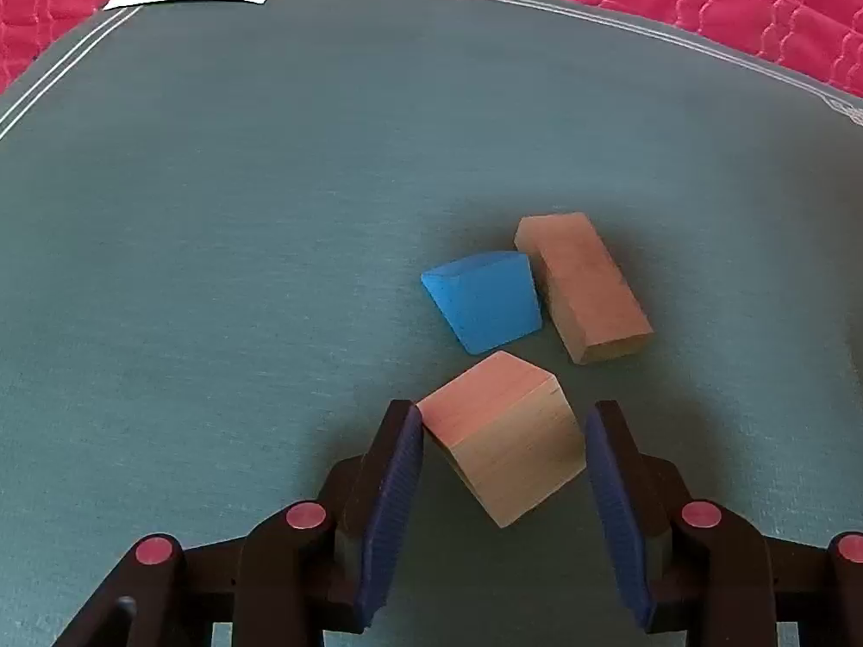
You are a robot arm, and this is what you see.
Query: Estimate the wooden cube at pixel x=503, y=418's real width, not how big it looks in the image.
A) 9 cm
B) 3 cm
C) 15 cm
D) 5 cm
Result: B
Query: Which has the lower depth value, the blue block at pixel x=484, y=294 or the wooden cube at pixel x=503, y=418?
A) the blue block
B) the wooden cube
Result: B
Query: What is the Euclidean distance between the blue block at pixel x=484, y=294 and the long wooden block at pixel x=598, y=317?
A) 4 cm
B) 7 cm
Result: A
